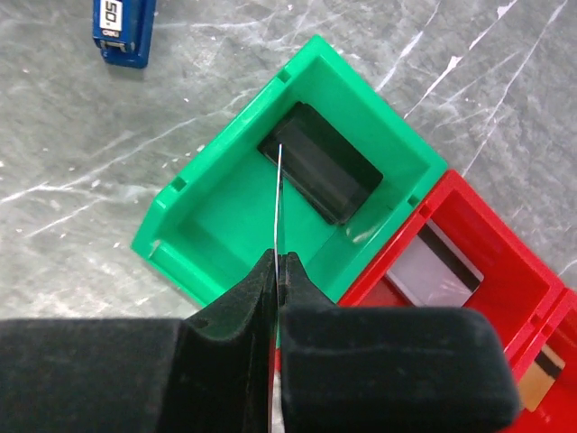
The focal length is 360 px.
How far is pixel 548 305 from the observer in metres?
0.242

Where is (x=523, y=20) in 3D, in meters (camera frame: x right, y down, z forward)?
(0.216, -0.183, 0.332)

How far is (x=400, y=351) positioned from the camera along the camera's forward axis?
0.031m

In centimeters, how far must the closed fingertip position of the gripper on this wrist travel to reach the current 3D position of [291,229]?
14.1

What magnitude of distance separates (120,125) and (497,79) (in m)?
0.332

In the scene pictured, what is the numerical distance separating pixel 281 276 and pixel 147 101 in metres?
0.224

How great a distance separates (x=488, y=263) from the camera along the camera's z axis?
29.0cm

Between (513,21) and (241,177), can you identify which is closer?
(241,177)

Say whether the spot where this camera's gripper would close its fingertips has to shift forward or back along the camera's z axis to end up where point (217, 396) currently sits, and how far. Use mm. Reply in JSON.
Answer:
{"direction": "back", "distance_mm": 99}

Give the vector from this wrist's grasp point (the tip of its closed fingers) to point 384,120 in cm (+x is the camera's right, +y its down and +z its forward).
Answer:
(6.0, -7.6, 7.5)

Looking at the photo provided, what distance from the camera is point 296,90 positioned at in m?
0.244

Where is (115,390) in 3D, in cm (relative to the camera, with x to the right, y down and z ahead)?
(-1.5, 1.5, 3.0)

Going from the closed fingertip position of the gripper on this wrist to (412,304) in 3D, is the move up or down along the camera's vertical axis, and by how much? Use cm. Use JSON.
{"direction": "down", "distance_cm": 5.8}

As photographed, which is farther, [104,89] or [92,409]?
[104,89]

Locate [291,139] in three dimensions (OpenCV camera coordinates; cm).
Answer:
(-0.3, -5.9, 28.2)

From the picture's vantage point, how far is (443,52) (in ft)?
1.041

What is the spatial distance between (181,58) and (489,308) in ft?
1.028

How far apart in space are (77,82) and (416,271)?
0.304 meters

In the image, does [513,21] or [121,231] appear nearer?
[121,231]

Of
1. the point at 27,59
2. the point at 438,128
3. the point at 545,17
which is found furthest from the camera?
the point at 545,17

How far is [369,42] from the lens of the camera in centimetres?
30.6

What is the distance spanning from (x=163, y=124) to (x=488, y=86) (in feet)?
0.949

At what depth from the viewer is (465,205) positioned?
0.781 feet

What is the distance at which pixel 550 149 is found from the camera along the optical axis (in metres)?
0.335

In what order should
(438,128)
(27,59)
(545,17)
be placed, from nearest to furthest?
(27,59), (438,128), (545,17)

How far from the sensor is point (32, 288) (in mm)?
259

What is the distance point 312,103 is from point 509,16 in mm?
219
